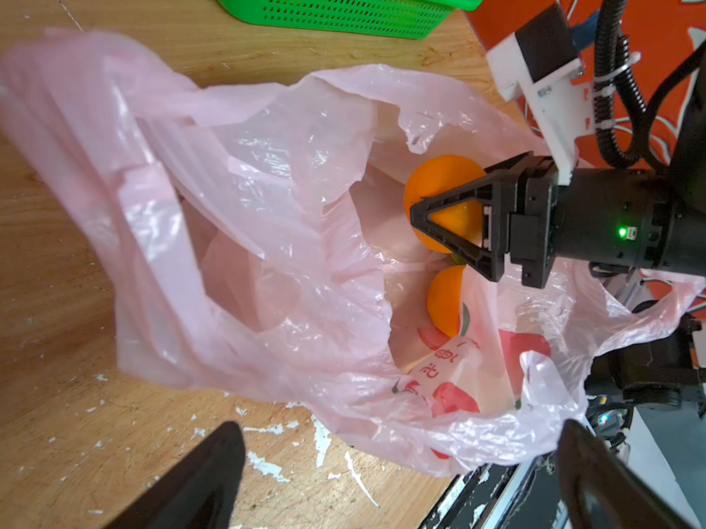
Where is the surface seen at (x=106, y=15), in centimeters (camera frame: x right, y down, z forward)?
(-21.7, -20.8, 31.9)

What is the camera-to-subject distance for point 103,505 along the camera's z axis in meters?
0.232

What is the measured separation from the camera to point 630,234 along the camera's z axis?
170 mm

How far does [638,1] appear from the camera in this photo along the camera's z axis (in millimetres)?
451

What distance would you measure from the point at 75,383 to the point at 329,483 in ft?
0.622

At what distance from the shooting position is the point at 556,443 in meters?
0.187

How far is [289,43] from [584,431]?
44.1cm

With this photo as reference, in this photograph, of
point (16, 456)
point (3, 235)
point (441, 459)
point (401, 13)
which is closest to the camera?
point (441, 459)

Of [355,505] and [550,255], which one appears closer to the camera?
[550,255]

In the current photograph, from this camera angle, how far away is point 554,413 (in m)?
0.189

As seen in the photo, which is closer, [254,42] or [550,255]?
[550,255]

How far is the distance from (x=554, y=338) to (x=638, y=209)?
116 mm

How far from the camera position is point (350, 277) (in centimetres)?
20.5

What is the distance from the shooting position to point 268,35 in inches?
15.09

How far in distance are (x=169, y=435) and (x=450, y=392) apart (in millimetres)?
196

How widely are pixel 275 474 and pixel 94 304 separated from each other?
0.173 metres

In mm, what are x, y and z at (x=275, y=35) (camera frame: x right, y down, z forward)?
(-87, -247, 387)

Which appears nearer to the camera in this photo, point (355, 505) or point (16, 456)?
point (16, 456)

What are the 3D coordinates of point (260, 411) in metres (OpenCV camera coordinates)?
(-0.070, 0.108, 0.278)

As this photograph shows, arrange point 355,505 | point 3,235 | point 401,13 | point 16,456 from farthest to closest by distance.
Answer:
point 401,13 → point 355,505 → point 3,235 → point 16,456

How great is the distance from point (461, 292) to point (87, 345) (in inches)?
11.11

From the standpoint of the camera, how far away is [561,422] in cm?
19.0

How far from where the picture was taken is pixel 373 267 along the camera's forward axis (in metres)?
0.222
